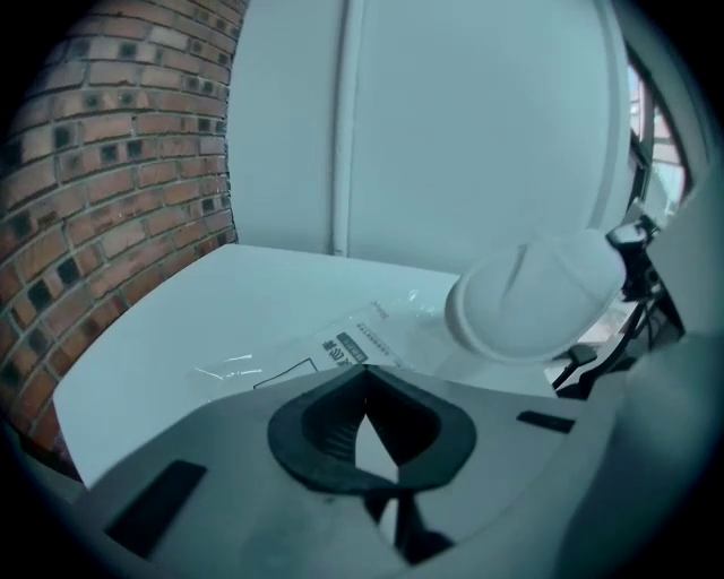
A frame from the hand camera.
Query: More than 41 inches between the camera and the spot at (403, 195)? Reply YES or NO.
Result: NO
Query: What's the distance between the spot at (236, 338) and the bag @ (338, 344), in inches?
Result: Approximately 5.9 inches
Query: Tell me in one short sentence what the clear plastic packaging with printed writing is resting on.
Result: The clear plastic packaging is lying on a flat white surface.
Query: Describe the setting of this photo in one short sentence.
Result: It shows a white work surface with a white panel behind it and a brick-patterned wall to the left.
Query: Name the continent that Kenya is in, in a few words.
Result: Africa
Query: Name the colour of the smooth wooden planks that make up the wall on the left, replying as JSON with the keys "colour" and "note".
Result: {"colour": "mostly reddish-brown", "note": "The wall on the left has a brick pattern, not smooth wooden planks."}
